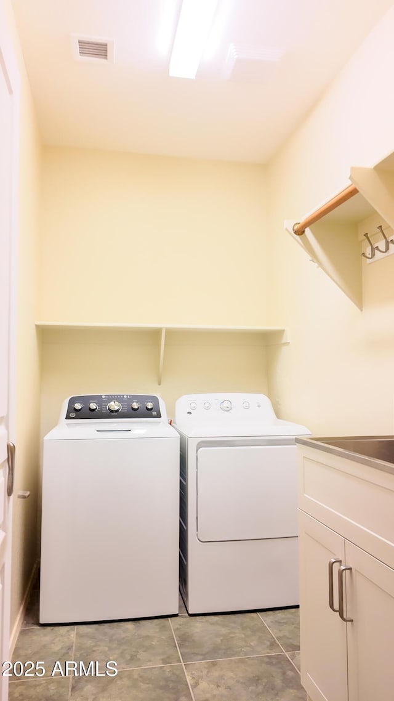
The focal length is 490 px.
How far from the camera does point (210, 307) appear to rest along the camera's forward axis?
3.31 metres

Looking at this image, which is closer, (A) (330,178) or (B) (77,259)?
(A) (330,178)

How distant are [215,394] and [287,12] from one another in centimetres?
194

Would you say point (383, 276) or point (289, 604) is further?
point (289, 604)

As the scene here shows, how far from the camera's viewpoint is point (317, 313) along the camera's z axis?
8.55 feet

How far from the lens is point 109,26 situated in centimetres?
212

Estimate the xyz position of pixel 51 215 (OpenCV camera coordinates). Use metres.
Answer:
(-0.92, -0.86, 3.12)

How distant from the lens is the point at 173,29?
2104 millimetres

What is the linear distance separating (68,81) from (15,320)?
166cm

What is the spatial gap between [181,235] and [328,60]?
1358 mm

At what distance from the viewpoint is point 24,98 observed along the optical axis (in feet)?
7.77

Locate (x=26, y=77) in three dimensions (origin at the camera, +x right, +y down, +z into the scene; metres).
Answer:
(-0.83, -1.33, 2.40)

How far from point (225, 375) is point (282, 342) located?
478 mm

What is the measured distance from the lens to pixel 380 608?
1213 mm

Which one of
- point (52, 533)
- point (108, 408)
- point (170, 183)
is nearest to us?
point (52, 533)

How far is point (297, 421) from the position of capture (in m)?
2.85

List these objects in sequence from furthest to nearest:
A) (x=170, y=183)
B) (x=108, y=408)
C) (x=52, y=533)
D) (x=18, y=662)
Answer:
(x=170, y=183) → (x=108, y=408) → (x=52, y=533) → (x=18, y=662)

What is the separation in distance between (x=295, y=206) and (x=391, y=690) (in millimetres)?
2422

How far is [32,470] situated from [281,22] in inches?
98.6

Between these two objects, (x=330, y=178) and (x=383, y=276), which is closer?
(x=383, y=276)

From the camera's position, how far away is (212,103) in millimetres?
2664

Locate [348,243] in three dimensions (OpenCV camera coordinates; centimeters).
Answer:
(67, -47, 218)

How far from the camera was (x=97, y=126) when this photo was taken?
291 centimetres
